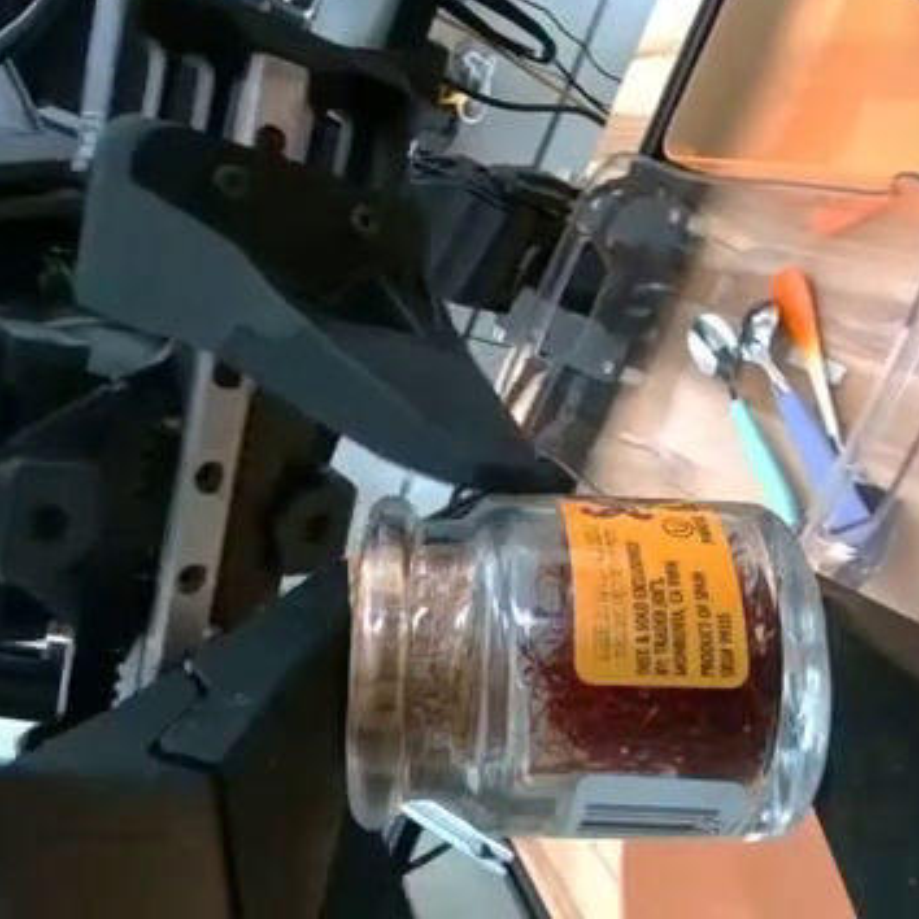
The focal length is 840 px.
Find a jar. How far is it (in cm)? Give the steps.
Location: (588, 655)
Opposite edges: (352, 664), (827, 669)
Apparent size = √((827 - 352)² + (669 - 664)²) = 475 px
Actual size ≈ 4.8 cm
Distance from the camera = focal length · actual size / apparent size = 840 · 4.8 / 475 = 8.5 cm
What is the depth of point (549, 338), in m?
0.56
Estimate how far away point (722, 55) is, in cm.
51.0
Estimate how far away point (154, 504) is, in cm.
15.6
